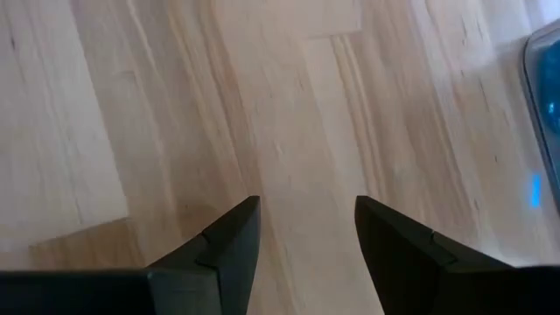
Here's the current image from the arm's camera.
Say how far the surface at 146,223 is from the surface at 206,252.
My estimate is 5.1 cm.

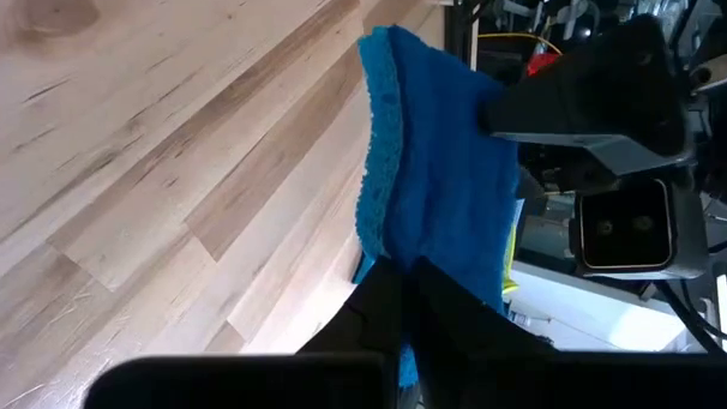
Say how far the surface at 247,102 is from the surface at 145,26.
My estimate is 7.4 cm.

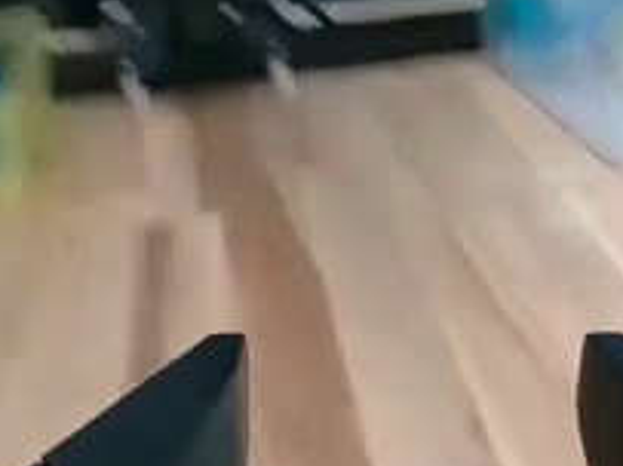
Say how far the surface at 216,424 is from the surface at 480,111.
My estimate is 57.1 cm.

